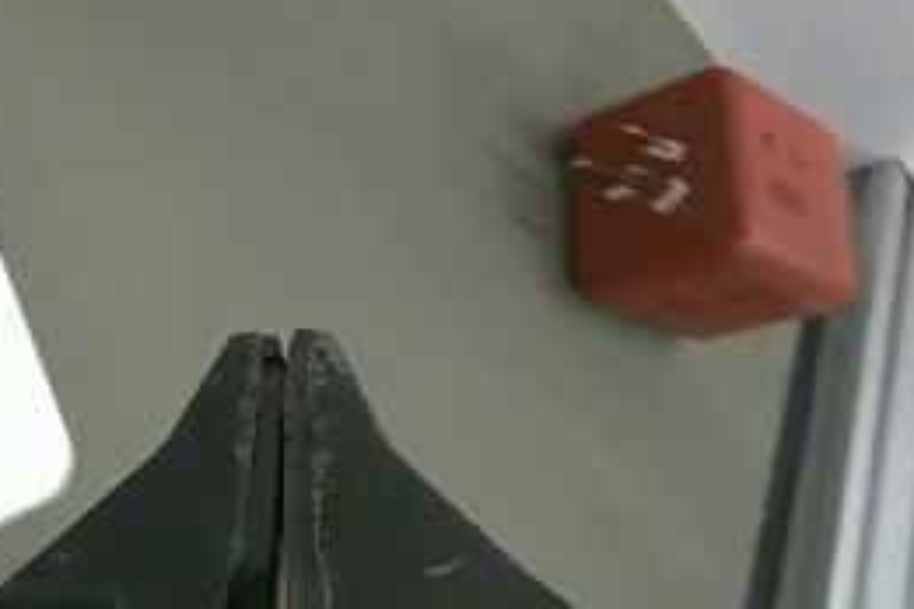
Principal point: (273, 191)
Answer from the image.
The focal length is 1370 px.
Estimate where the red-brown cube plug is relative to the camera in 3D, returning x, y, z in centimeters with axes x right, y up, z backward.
(11.3, -0.9, -35.1)

